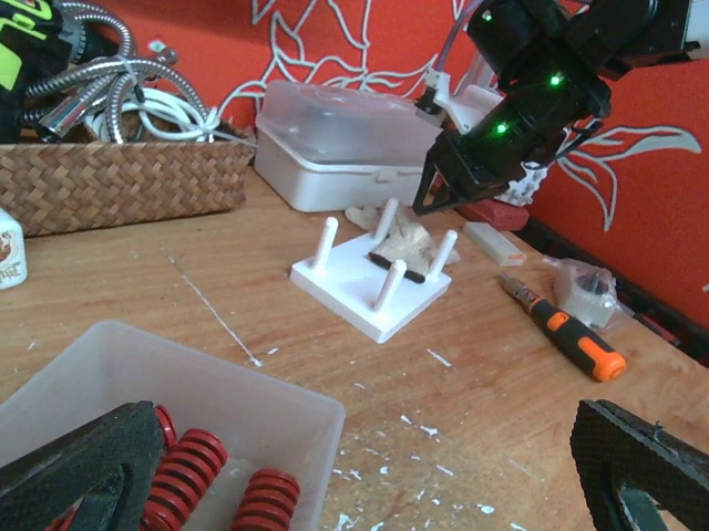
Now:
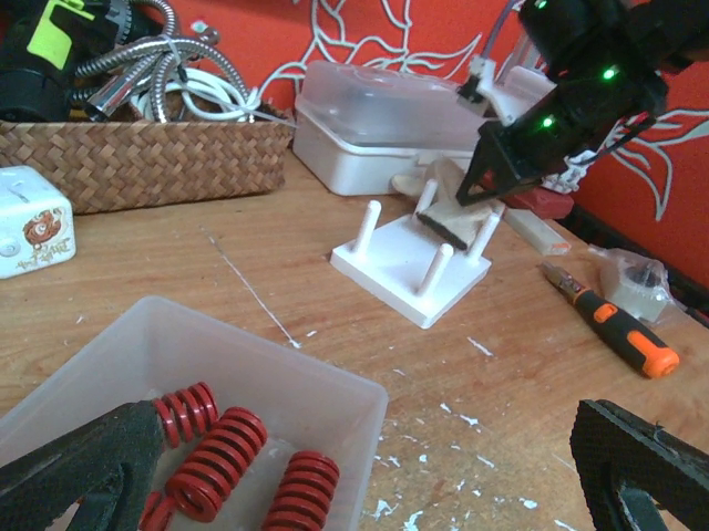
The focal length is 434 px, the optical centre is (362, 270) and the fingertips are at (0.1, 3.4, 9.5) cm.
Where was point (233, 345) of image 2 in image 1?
[191, 367]
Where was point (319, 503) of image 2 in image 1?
[279, 521]
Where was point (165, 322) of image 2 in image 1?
[122, 346]
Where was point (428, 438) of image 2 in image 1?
[388, 450]
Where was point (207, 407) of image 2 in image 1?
[166, 430]
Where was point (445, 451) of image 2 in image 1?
[406, 462]
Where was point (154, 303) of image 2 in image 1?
[110, 327]
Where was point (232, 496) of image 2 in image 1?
[191, 519]
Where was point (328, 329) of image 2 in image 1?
[289, 346]
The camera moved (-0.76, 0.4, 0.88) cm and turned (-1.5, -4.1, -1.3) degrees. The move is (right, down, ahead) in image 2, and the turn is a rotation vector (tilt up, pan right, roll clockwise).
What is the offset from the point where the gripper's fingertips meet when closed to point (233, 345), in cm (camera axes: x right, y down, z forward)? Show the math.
Same point in image 1: (191, 367)
Lens distortion: small
Without the rotation = (191, 367) rotated by (1.5, 4.1, 1.3) degrees = (225, 349)
Disparity in x = 225 - 233 = -8 px, too small to triangulate
Depth by eye ≈ 23.8 cm
Right of the camera = (x - centre x) × depth / focal length = (233 - 362) × 23.8 / 434 = -7.1 cm
Down from the camera = (y - centre y) × depth / focal length = (345 - 270) × 23.8 / 434 = 4.1 cm
From the fingertips = (right, down, depth) - fingertips = (-7.1, 4.1, 23.8) - (0.1, 3.4, 9.5) = (-7.2, 0.7, 14.3) cm
Between the fingers? no
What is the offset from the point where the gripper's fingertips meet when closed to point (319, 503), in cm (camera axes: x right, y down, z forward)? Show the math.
Same point in image 1: (279, 521)
Lens distortion: small
Without the rotation = (279, 521) rotated by (1.5, 4.1, 1.3) degrees = (306, 502)
Disparity in x = 306 - 319 = -13 px
Pixels from centre = 306 - 362 = -56 px
Depth = (focal length × move right - pixels from centre × move ahead) / disparity = (434 × (-0.76) - (-56) × 0.88) / (-13) = (-329.84 - (-49.28)) / (-13) = -280.56 / (-13) = 21.6 cm
Right of the camera = (x - centre x) × depth / focal length = (319 - 362) × 21.6 / 434 = -2.1 cm
Down from the camera = (y - centre y) × depth / focal length = (503 - 270) × 21.6 / 434 = 11.6 cm
From the fingertips = (right, down, depth) - fingertips = (-2.1, 11.6, 21.6) - (0.1, 3.4, 9.5) = (-2.2, 8.2, 12.1) cm
Between the fingers? no
